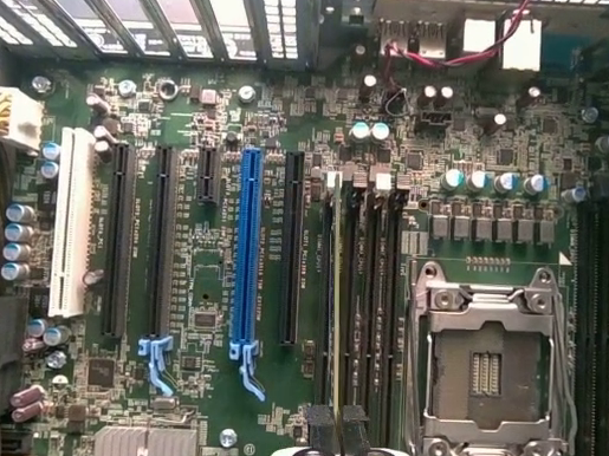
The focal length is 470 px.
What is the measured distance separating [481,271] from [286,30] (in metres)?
0.142

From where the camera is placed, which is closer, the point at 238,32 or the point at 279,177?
the point at 238,32

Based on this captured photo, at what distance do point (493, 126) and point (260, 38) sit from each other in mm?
116

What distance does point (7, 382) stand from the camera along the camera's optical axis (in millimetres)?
206

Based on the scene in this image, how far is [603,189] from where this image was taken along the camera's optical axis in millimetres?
210

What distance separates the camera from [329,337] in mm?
219

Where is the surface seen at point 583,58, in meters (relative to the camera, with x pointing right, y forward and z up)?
(0.140, 0.231, 0.085)

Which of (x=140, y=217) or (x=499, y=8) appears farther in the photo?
(x=140, y=217)

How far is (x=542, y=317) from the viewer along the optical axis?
0.216 m

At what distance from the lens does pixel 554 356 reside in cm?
21.7

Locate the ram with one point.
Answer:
[338, 293]

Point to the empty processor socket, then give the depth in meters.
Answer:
[490,367], 0.220 meters

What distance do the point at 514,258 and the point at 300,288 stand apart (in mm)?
106

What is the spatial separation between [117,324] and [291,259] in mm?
85

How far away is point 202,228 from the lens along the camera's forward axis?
0.742 feet

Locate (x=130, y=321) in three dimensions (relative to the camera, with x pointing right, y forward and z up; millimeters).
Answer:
(-83, 222, -45)

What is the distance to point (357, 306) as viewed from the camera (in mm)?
221

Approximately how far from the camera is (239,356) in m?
0.209

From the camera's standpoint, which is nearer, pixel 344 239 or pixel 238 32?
pixel 238 32
